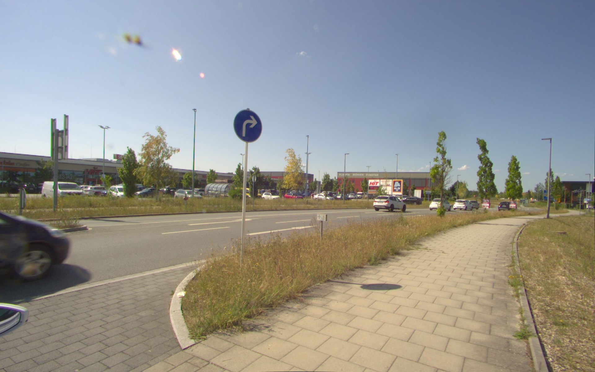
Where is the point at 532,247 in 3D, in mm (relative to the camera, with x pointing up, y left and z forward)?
(-1683, -7431, 9622)

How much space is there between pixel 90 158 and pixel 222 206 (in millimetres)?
54051

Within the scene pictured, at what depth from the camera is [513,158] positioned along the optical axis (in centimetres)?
3627

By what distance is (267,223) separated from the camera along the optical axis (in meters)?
14.6

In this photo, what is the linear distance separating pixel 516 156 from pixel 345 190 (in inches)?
1044

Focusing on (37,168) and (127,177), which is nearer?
(127,177)

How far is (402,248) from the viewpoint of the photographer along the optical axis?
8351mm

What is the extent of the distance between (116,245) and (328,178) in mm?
46027

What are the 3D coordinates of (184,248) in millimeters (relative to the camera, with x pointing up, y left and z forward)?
(-1465, 3057, 8212)

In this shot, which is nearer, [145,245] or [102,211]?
[145,245]

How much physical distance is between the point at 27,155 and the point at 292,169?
48178 mm

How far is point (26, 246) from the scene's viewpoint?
5044 mm

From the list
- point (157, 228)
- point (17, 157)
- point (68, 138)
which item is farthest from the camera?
point (17, 157)

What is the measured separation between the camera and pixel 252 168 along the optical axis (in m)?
42.1

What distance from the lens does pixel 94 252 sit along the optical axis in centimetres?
720

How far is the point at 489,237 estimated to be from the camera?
12.1 meters

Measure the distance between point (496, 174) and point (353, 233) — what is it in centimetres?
2547

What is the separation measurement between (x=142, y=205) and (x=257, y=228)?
10710mm

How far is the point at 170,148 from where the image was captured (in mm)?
25973

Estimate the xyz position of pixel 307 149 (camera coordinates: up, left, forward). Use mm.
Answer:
(6672, -1593, 49912)

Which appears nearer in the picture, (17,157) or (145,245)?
(145,245)

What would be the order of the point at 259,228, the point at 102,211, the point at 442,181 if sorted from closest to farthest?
the point at 259,228 → the point at 102,211 → the point at 442,181

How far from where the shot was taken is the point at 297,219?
17733 millimetres
